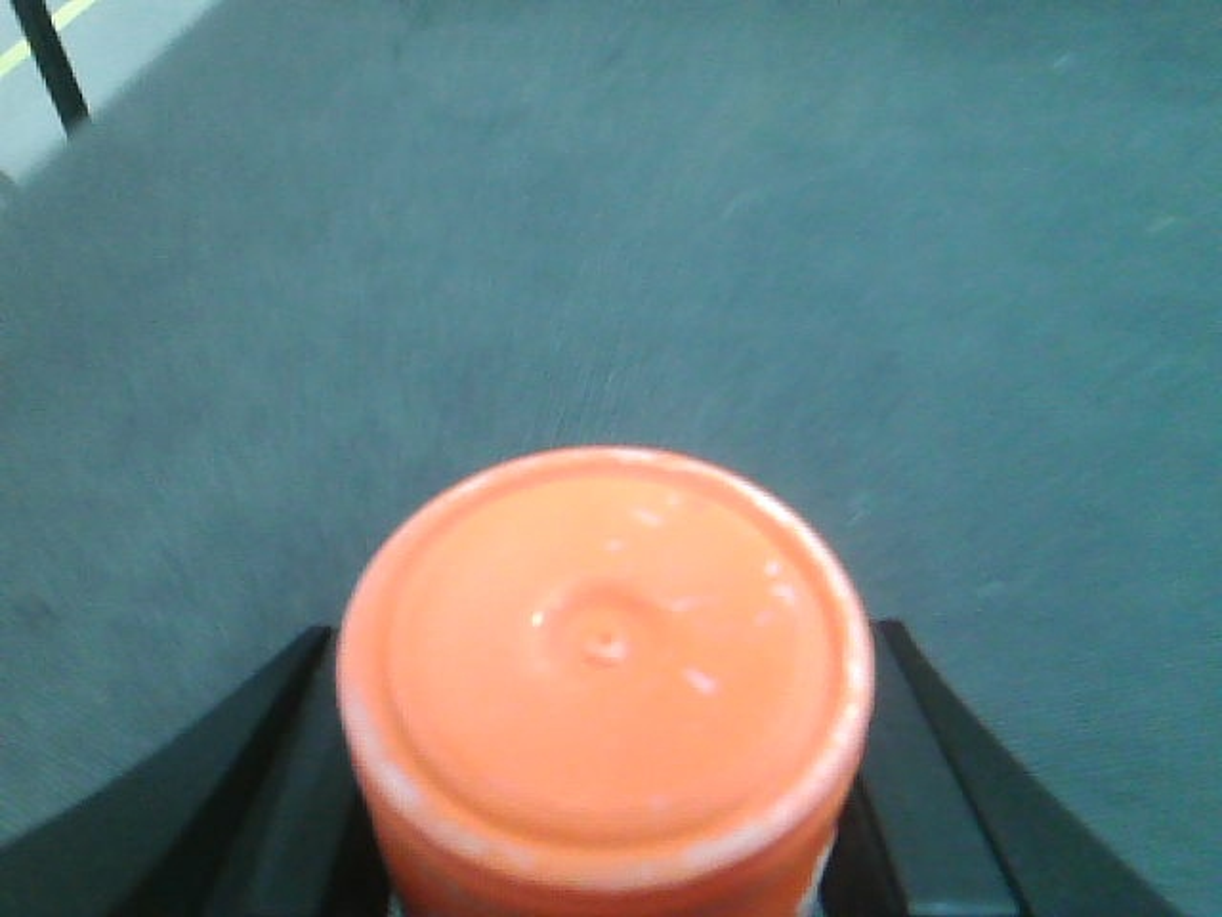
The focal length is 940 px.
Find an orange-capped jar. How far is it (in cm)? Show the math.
Location: (608, 658)
Edges: (338, 682), (871, 682)
Size in pixels = 871 - 338 = 533 px
Real size: about 4.4 cm
Depth = focal length * real size / size in pixels = 940 * 4.4 / 533 = 7.8 cm
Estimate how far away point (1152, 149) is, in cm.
37.8
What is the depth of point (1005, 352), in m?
0.302
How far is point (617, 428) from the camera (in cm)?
27.6
